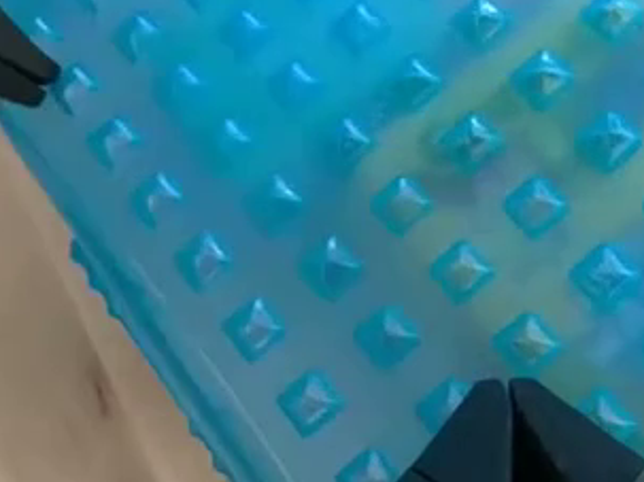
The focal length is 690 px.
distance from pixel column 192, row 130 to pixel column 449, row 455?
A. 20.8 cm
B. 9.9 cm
B. 9.9 cm
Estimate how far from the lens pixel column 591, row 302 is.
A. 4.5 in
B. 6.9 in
A. 4.5 in
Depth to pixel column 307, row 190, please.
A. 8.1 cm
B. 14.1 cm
B. 14.1 cm
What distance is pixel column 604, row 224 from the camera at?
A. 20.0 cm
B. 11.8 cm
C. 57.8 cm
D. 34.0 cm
B. 11.8 cm
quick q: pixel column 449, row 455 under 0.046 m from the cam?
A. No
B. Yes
A. No
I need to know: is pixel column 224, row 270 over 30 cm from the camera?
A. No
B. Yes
A. No
